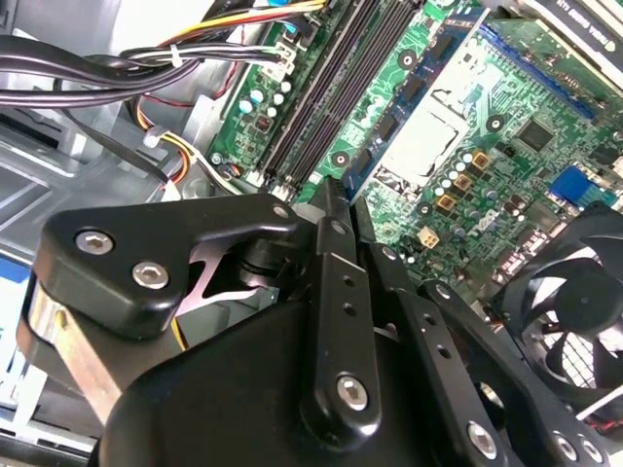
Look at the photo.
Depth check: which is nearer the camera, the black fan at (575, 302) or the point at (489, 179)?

the black fan at (575, 302)

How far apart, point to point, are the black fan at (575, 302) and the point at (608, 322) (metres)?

0.021 metres

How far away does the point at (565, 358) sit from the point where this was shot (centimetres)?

20.7 centimetres

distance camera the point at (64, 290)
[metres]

0.070 metres

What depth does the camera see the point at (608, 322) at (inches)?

7.6 inches

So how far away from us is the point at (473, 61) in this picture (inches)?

9.3 inches

